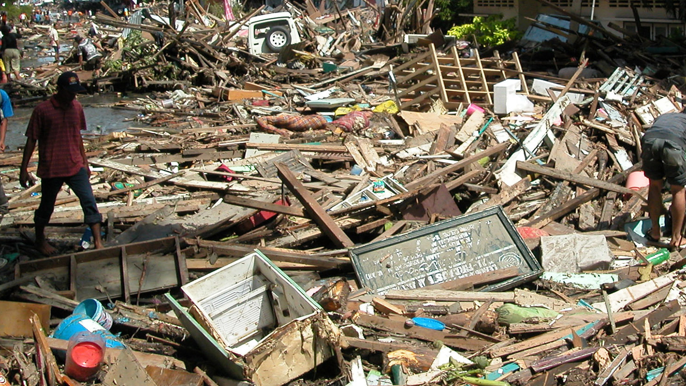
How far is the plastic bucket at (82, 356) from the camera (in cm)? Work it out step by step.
Edges: (84, 331), (84, 381)
True size ≈ 32.1 cm
Apparent size = 381 − 331 = 50 px
Focal length ≈ 770 px
Depth = focal length × true size / apparent size = 770 × 32.1 / 50 = 494.3 cm
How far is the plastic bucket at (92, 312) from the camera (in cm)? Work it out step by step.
Edges: (75, 307), (112, 325)
True size ≈ 30.7 cm
Apparent size = √((112 − 75)² + (325 − 307)²) = 41 px
Depth = focal length × true size / apparent size = 770 × 30.7 / 41 = 576.6 cm
